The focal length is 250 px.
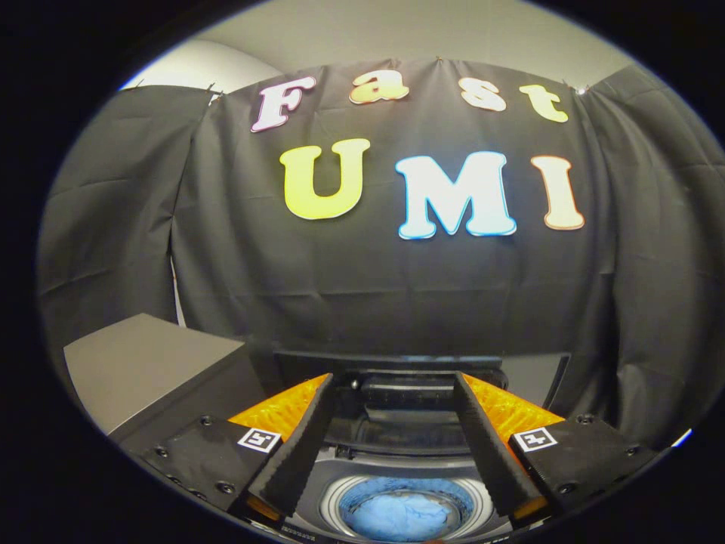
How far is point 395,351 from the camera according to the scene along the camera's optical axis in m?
0.76

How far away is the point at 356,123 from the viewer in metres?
0.74

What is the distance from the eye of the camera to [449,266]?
0.69 meters

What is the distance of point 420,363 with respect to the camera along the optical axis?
233mm

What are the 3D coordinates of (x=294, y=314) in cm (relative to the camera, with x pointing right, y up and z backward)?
(-24.1, -16.6, -82.7)

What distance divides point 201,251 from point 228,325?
1.084 ft

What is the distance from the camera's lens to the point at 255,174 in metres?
0.79

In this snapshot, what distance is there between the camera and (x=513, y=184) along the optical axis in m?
0.61

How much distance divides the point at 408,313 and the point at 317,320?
1.012 feet

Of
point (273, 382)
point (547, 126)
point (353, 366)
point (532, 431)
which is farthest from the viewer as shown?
point (273, 382)

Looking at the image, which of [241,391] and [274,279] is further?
[274,279]

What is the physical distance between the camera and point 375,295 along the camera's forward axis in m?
0.76

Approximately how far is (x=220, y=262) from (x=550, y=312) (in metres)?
1.14

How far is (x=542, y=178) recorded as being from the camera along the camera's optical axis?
1.877 ft

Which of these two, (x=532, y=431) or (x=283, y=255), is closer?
(x=532, y=431)

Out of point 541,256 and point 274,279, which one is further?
point 274,279

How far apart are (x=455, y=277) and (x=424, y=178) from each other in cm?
35.8

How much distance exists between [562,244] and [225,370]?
0.88m

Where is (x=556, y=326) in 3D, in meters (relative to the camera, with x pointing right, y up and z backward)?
(0.615, -0.200, -0.598)

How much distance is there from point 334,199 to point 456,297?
1.718 feet

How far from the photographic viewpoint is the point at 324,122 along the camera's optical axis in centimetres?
76.9

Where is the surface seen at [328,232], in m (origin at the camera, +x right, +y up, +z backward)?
(-0.113, 0.146, -0.787)

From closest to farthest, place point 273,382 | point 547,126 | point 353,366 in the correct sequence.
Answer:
point 353,366 < point 547,126 < point 273,382
